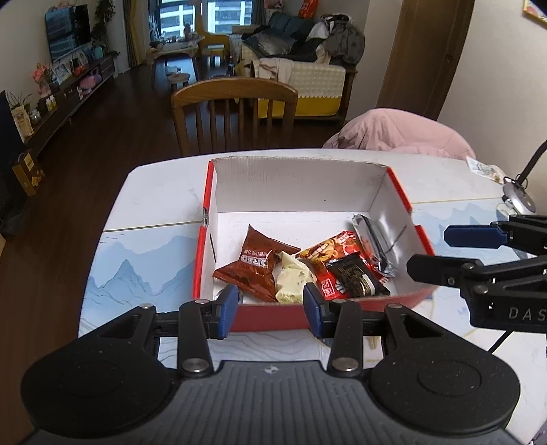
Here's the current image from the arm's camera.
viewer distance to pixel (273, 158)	36 cm.
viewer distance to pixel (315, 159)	36 cm.
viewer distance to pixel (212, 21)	336 cm.
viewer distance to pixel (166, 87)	270 cm.
